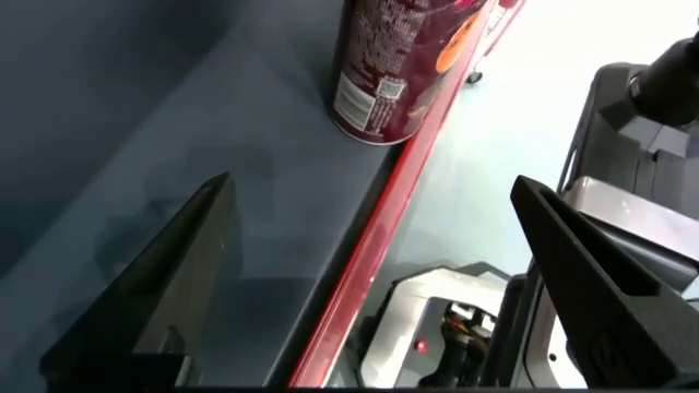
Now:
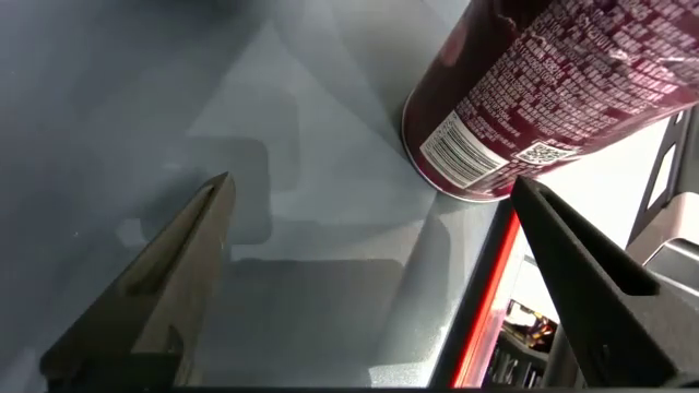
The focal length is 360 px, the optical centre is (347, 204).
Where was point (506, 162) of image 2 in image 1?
[374, 99]
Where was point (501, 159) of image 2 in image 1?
[371, 98]
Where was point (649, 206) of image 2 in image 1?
[561, 190]
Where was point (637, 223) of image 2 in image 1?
hidden
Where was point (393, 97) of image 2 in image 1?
[321, 72]
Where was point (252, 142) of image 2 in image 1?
[219, 97]
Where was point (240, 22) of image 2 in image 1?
[215, 23]
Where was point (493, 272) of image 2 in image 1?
[386, 185]
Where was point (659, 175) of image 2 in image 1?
[568, 165]
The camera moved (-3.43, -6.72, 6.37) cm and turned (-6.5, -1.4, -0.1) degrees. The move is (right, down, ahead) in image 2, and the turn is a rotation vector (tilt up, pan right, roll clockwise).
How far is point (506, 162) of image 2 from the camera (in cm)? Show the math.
Match in image 1: (374, 99)
Lens distortion: small
With the camera's turn undone = (374, 99) rotated by (6.5, 1.4, 0.1) degrees = (384, 53)
Disparity in x = 384 - 506 = -122 px
Pixels from centre = 384 - 347 = 37 px
Depth = (focal length * move right - pixels from centre * move ahead) / disparity = (360 * (-3.43) - 37 * 6.37) / (-122) = (-1234.8 - 235.69) / (-122) = -1470.49 / (-122) = 12.1 cm
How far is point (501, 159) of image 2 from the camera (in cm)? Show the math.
Match in image 1: (371, 98)
Lens distortion: small
With the camera's turn undone = (371, 98) rotated by (6.5, 1.4, 0.1) degrees = (381, 52)
Disparity in x = 381 - 501 = -120 px
Pixels from centre = 381 - 347 = 34 px
Depth = (focal length * move right - pixels from centre * move ahead) / disparity = (360 * (-3.43) - 34 * 6.37) / (-120) = (-1234.8 - 216.58) / (-120) = -1451.38 / (-120) = 12.1 cm
